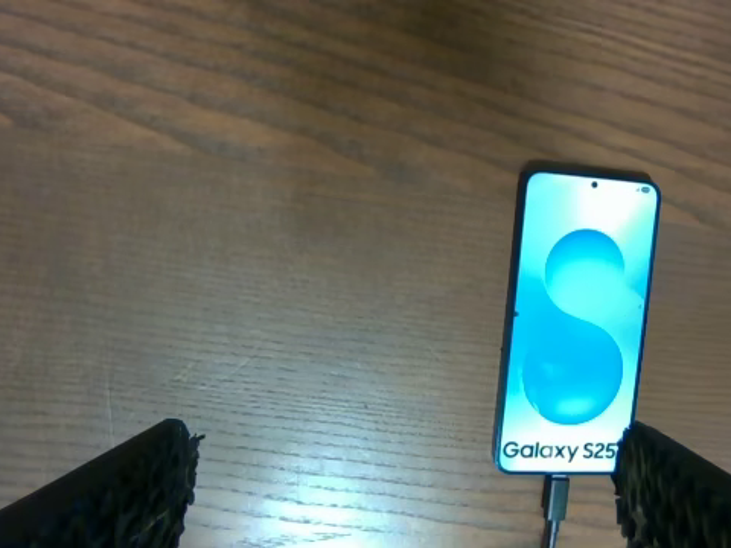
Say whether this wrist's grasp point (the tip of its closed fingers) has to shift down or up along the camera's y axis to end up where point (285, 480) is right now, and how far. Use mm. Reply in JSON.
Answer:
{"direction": "down", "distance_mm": 69}

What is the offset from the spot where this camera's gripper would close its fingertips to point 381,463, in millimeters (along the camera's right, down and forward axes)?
(1, 64, 159)

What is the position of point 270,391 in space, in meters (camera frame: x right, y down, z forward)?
(-0.046, 0.058, 0.247)

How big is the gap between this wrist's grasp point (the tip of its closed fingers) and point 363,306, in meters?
0.153

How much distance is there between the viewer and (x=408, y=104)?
0.240 metres

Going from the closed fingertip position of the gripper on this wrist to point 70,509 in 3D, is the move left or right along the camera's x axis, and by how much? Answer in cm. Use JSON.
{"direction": "left", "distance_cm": 4.4}

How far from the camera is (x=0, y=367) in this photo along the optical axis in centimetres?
23.6

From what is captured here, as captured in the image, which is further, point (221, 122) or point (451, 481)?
point (451, 481)

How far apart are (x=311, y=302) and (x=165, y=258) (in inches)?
2.75

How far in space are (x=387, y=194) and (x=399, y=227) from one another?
1.7 cm

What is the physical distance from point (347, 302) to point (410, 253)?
0.128ft

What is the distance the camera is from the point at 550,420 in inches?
9.85

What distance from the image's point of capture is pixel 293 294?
24.3 cm

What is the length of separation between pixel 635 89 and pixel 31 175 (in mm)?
295

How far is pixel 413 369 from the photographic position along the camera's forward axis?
0.251 meters

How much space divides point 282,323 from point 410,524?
12.6 centimetres

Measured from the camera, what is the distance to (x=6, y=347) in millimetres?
236

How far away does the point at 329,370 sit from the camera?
0.814ft

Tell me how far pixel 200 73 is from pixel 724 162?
0.903 feet

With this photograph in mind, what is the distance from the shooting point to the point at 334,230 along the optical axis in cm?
24.2

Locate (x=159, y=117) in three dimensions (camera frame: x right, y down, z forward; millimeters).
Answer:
(-93, -71, 232)

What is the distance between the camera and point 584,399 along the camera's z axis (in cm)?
25.0

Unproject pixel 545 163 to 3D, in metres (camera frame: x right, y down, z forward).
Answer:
(0.093, -0.057, 0.247)
